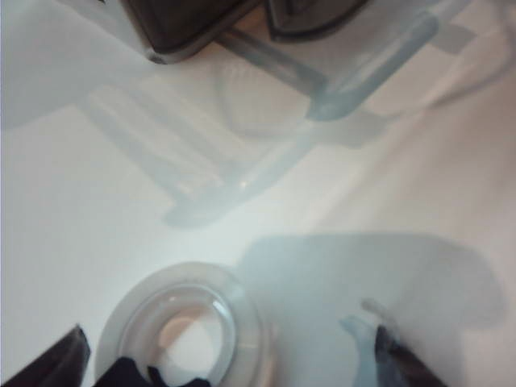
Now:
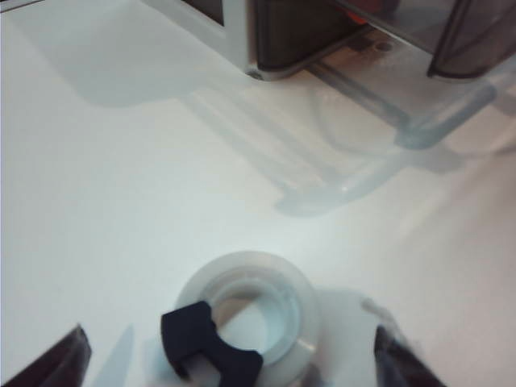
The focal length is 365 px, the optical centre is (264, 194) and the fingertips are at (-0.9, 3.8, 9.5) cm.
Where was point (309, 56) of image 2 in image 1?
[212, 25]
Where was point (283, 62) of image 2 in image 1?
[181, 39]
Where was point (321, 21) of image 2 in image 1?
out of view
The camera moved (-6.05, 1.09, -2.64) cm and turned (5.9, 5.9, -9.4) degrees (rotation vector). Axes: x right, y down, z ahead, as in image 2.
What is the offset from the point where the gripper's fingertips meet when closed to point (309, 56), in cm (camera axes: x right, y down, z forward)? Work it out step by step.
Match in image 1: (212, 25)
Lens distortion: small
Corrected for the turn = (212, 25) rotated by (-5.9, -5.9, 9.4) degrees = (201, 57)
Parallax in x = 201 − 309 = -108 px
Pixels from centre = 201 − 264 = -63 px
Depth = (focal length × move right − pixels from centre × move ahead) ÷ parallax = (365 × (-6.05) − (-63) × (-2.64)) ÷ (-108) = (-2208.25 − 166.32) ÷ (-108) = -2374.57 ÷ (-108) = 22.0 cm
Right of the camera = (x − centre x) × depth ÷ focal length = (309 − 264) × 22.0 ÷ 365 = 2.7 cm
Down from the camera = (y − centre y) × depth ÷ focal length = (56 − 194) × 22.0 ÷ 365 = -8.3 cm
Offset = (right, down, depth) − fingertips = (2.7, -8.3, 22.0) − (-0.9, 3.8, 9.5) = (3.6, -12.1, 12.5) cm
Would the fingertips close on that exact spot? no
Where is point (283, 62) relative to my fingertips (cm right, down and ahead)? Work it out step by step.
Match in image 1: (181, 39)
Lens distortion: small
Corrected for the turn = (181, 39) rotated by (-5.9, -5.9, 9.4) degrees = (168, 64)
Parallax in x = 168 − 283 = -115 px
Pixels from centre = 168 − 264 = -96 px
Depth = (focal length × move right − pixels from centre × move ahead) ÷ parallax = (365 × (-6.05) − (-96) × (-2.64)) ÷ (-115) = (-2208.25 − 253.44) ÷ (-115) = -2461.69 ÷ (-115) = 21.4 cm
Right of the camera = (x − centre x) × depth ÷ focal length = (283 − 264) × 21.4 ÷ 365 = 1.1 cm
Down from the camera = (y − centre y) × depth ÷ focal length = (62 − 194) × 21.4 ÷ 365 = -7.7 cm
Offset = (right, down, depth) − fingertips = (1.1, -7.7, 21.4) − (-0.9, 3.8, 9.5) = (2.0, -11.5, 11.9) cm
Would the fingertips close on that exact spot? no
